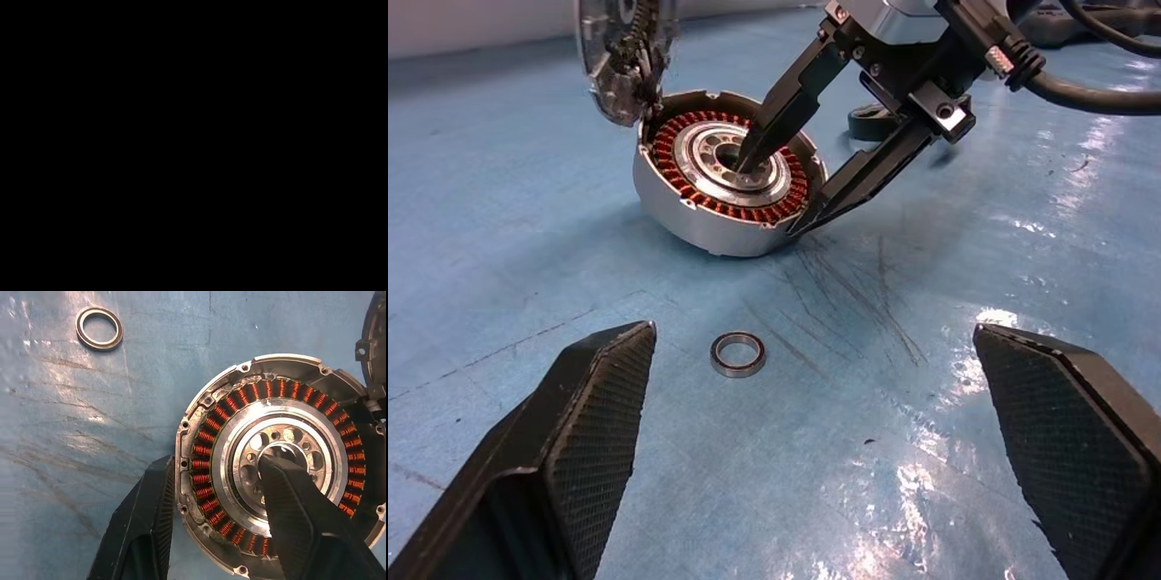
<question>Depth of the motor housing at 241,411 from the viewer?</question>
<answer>103mm</answer>
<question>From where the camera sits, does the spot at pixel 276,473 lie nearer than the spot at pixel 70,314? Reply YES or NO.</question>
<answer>YES</answer>
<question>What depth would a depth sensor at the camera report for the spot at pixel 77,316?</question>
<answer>104mm</answer>
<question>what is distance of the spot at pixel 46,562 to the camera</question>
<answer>90mm</answer>
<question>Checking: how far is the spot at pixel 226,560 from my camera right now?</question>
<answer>95mm</answer>
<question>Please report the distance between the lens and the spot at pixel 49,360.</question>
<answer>99mm</answer>
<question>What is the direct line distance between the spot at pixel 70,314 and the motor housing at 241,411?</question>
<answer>87mm</answer>
